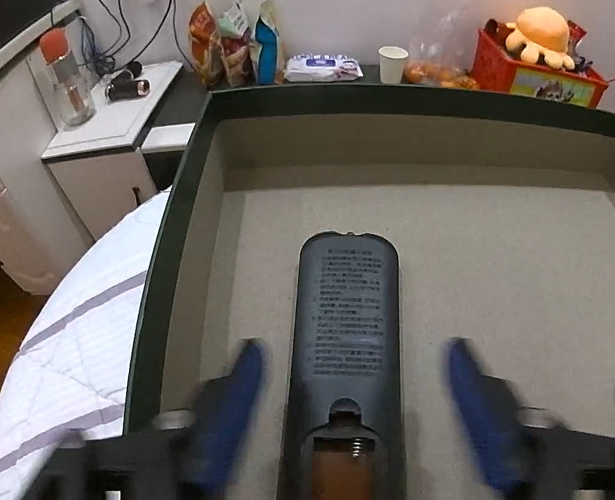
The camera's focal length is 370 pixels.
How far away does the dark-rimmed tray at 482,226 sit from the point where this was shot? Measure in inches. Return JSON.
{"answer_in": 7}
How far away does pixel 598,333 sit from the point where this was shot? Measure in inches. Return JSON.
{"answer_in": 6}
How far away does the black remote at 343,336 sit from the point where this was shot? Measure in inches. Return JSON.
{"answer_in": 6}
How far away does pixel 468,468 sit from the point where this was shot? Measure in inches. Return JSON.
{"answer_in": 5}
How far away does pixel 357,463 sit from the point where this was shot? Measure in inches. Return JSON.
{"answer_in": 5}
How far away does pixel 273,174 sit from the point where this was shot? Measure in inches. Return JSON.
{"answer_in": 8}
